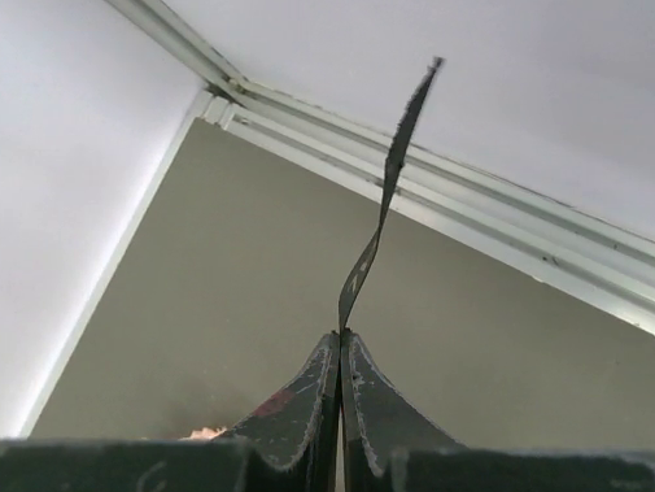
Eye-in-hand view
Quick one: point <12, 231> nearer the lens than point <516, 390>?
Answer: no
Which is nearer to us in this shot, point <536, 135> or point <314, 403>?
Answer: point <314, 403>
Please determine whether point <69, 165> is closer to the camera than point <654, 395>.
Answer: no
